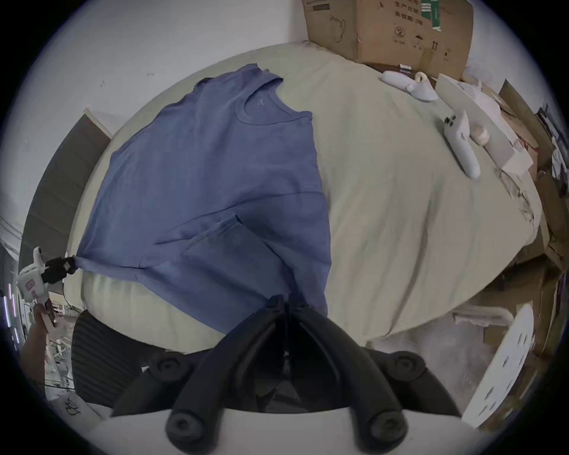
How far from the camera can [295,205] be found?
0.523 ft

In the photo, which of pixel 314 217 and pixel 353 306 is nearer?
pixel 353 306

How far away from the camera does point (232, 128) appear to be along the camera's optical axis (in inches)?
8.72

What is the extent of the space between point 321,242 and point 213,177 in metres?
0.150

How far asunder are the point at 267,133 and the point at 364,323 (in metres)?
0.247

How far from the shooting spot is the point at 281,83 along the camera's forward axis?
0.897 feet

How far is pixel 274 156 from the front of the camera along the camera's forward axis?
0.617 ft

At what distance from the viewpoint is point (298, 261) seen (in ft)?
0.454

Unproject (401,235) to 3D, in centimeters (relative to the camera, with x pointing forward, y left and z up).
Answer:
(13.2, -10.8, -0.7)

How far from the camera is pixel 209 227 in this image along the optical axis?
0.168 m

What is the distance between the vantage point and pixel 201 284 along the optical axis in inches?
5.76

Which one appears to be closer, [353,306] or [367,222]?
[353,306]

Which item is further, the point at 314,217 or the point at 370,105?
the point at 370,105

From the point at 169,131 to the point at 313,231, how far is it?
0.339m

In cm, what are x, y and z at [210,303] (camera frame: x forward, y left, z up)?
(13.9, 7.0, -7.1)

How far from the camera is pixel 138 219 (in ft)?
0.628

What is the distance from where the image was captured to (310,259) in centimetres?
13.9

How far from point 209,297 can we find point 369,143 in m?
0.250

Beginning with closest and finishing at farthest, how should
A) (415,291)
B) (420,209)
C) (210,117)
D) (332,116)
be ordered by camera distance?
1. (415,291)
2. (420,209)
3. (332,116)
4. (210,117)

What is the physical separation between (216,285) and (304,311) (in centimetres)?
9.9

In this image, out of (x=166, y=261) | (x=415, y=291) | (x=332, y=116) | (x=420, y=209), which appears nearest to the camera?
(x=415, y=291)

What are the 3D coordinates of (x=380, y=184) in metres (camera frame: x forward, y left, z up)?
(0.153, -0.099, 0.045)

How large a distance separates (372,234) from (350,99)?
24.3 cm
